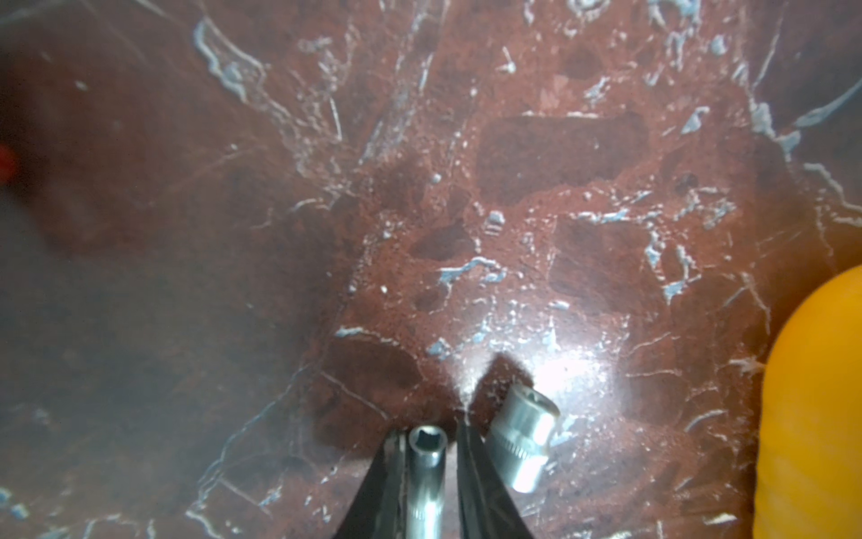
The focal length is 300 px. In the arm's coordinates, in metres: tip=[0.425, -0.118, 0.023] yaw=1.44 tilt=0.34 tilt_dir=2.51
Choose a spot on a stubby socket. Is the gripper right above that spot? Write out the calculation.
Stubby socket: at (522, 443)
Spot straight below the gripper: (430, 439)
Offset right in the image ≈ 0.025 m
Offset up in the image ≈ 0.003 m
Image right, in the arm's axes = (cos(yaw), sin(yaw)) = (cos(1.44), sin(1.44)) = (0.130, 0.991)
Image up, in the arm's axes = (-sin(yaw), cos(yaw)) = (-0.991, 0.130)
Move = offset right × image right + offset up × image up = 0.025 × (0.130, 0.991) + 0.003 × (-0.991, 0.130) = (0.000, 0.025) m
Target = tip + move = (0.425, -0.118) + (0.000, 0.025) = (0.425, -0.093) m
Length of the move = √(0.000² + 0.025²) = 0.025 m
Lined up (within 0.02 m)? 0.025 ≥ 0.02, so no
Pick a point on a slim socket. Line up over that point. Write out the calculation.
Slim socket: at (424, 467)
Spot straight below the gripper: (430, 439)
Offset right in the image ≈ -0.004 m
Offset up in the image ≈ -0.003 m
Image right, in the arm's axes = (cos(yaw), sin(yaw)) = (cos(1.44), sin(1.44)) = (0.130, 0.991)
Image up, in the arm's axes = (-sin(yaw), cos(yaw)) = (-0.991, 0.130)
Move = offset right × image right + offset up × image up = -0.004 × (0.130, 0.991) + (-0.003) × (-0.991, 0.130) = (0.002, -0.004) m
Target = tip + move = (0.425, -0.118) + (0.002, -0.004) = (0.427, -0.122) m
Length of the move = √(0.002² + (-0.004)²) = 0.004 m
Already lined up (within 0.02 m)? 0.004 < 0.02, so yes
